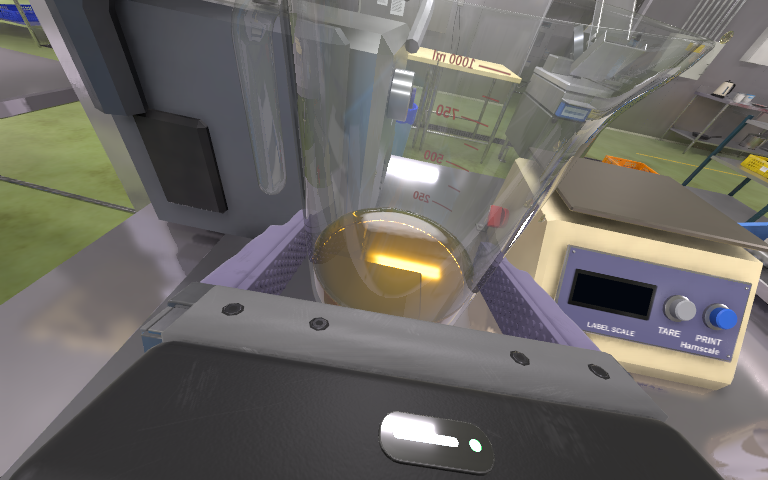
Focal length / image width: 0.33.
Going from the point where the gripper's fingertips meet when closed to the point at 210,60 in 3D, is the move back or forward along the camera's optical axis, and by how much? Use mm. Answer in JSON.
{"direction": "forward", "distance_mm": 70}

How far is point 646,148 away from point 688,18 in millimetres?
1888

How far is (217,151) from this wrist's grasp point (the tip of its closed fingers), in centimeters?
25.6

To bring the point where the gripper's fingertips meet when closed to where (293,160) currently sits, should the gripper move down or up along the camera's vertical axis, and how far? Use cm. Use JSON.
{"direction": "up", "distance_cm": 9.0}

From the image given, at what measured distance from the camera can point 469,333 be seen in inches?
2.93

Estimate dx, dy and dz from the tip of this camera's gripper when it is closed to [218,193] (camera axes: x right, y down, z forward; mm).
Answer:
(-213, -59, 157)

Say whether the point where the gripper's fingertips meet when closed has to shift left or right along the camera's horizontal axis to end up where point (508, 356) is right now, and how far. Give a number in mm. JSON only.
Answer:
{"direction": "right", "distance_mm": 23}

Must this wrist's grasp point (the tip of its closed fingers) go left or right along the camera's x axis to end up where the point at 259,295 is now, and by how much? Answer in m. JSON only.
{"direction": "left", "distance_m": 0.041}

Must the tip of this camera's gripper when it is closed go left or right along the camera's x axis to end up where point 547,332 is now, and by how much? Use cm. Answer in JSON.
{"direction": "right", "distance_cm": 5.3}

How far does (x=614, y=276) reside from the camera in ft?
1.154

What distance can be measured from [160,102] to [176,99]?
0.066 ft

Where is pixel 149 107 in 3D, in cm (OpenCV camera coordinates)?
(-24.7, -13.9, 29.1)

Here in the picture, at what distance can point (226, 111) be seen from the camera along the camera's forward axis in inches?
11.15

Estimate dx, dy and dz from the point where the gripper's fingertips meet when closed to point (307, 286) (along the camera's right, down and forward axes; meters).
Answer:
(-0.092, 0.049, 0.116)

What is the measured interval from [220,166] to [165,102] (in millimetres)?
76

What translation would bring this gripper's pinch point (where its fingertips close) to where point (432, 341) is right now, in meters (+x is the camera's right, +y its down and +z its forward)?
(0.004, 0.023, -0.117)

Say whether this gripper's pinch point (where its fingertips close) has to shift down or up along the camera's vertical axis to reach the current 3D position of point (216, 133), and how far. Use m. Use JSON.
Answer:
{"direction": "up", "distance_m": 0.117}

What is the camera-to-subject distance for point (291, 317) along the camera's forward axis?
0.221ft

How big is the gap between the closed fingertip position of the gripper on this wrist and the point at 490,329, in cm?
28.2

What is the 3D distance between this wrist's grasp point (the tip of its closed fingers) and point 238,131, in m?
0.229
